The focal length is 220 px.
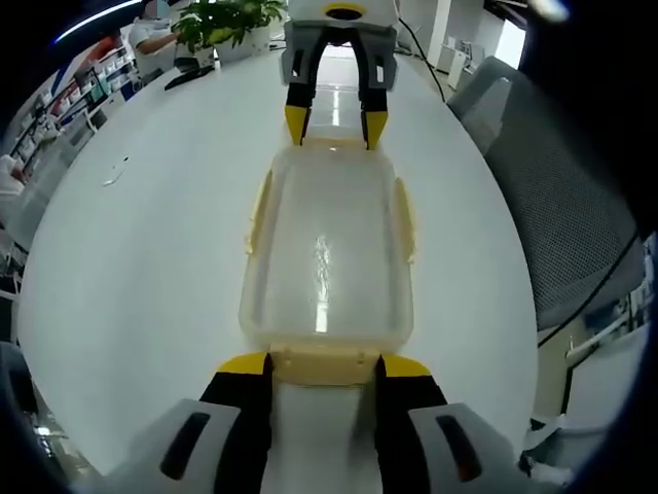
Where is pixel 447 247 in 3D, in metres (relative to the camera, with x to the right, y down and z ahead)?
(0.107, -0.006, 0.169)

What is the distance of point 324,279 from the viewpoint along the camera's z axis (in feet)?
0.47

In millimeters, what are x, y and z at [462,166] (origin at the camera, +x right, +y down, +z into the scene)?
(174, -113, 221)

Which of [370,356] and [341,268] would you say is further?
[341,268]

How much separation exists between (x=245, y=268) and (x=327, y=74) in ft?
1.41

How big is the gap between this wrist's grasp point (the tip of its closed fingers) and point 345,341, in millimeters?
16

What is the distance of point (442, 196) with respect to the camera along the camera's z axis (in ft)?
0.64

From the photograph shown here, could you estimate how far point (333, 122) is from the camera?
241mm

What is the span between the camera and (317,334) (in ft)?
0.42

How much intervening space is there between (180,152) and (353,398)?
13.01 inches

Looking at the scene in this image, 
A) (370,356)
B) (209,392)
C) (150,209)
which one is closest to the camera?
(209,392)

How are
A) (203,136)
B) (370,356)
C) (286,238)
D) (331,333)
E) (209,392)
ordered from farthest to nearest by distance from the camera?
(203,136), (286,238), (331,333), (370,356), (209,392)

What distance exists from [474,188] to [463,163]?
46mm

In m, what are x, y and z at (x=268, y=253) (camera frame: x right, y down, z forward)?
(-0.041, -0.001, 0.152)

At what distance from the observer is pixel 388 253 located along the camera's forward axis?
154 mm

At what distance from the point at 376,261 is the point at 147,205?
25.1 centimetres

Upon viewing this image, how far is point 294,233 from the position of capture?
0.521ft

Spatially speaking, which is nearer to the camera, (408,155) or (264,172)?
(264,172)

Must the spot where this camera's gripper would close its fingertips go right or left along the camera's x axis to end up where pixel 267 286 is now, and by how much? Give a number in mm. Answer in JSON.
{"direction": "left", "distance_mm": 37}

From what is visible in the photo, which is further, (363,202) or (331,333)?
(363,202)

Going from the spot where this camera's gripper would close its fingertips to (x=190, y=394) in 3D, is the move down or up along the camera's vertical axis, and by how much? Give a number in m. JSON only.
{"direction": "down", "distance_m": 0.053}

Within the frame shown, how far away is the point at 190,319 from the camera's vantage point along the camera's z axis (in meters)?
0.14

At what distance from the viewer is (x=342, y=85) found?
0.31 metres

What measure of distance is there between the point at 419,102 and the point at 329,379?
0.43m

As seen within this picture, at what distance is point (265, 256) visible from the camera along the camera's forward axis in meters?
0.15

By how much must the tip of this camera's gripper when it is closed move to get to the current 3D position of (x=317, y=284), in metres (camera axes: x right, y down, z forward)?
(-0.003, -0.031, 0.019)

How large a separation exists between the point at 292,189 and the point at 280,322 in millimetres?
107
